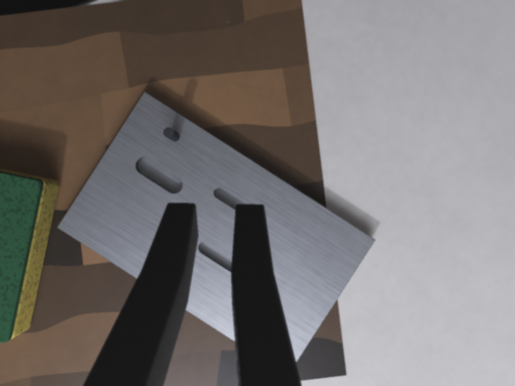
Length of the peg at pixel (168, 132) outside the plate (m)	0.022
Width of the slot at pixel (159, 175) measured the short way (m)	0.012
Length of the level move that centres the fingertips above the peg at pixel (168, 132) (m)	0.063
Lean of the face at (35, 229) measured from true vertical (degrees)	0
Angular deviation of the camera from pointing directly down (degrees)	0
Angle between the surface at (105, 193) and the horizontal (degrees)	0
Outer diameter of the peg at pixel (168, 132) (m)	0.007
